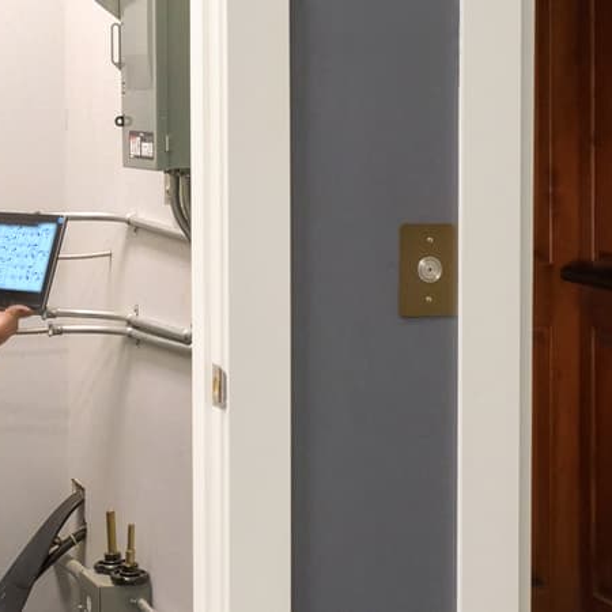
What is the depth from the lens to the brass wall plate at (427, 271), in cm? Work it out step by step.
Opposite edges: (427, 223), (427, 318)
True size parallel to the image plane ~ 11.8 cm
Size in the image = 318 - 223 = 95 px
Focal length ~ 1680 px
Depth = focal length * true size / size in the image = 1680 * 11.8 / 95 = 208.7 cm
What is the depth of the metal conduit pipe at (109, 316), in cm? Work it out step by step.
Opposite edges: (46, 310), (192, 333)
True size parallel to the image plane ~ 36.6 cm
Size in the image = sqrt((192 - 46)**2 + (333 - 310)**2) = 148 px
Depth = focal length * true size / size in the image = 1680 * 36.6 / 148 = 415.5 cm
